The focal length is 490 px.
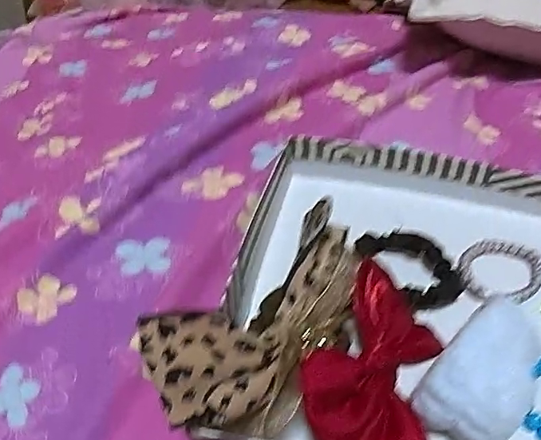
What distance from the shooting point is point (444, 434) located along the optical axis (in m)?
0.217

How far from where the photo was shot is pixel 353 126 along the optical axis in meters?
0.422

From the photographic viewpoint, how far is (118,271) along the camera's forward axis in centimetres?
32.2

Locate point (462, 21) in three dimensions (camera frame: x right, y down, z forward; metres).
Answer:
(0.185, -0.223, 0.471)

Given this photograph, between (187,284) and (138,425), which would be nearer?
(138,425)

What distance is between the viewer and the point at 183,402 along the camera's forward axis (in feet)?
0.635

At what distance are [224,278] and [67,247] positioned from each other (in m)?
0.123

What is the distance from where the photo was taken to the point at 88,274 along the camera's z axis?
12.66 inches

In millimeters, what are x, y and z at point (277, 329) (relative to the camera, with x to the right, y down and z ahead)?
(3, 52, 230)

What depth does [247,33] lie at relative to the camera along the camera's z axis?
0.626 metres

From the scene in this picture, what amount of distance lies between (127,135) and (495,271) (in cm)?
34.7

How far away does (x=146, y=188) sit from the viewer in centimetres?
37.4

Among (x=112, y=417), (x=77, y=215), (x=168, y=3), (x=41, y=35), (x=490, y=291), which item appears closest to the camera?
(x=112, y=417)

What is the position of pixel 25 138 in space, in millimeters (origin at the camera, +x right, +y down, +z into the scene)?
(-264, -101, 477)

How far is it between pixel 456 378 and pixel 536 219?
0.659 feet

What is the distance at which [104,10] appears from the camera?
73.8 centimetres

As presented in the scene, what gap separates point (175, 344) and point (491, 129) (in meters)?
0.379

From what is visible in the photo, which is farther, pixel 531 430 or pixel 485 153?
pixel 485 153

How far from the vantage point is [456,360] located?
0.662 ft

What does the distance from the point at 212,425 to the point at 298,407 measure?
1.77 inches

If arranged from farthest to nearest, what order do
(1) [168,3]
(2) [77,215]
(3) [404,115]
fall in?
(1) [168,3]
(3) [404,115]
(2) [77,215]

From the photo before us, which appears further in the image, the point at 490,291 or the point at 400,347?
the point at 490,291

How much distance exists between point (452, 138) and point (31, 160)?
39.6 cm
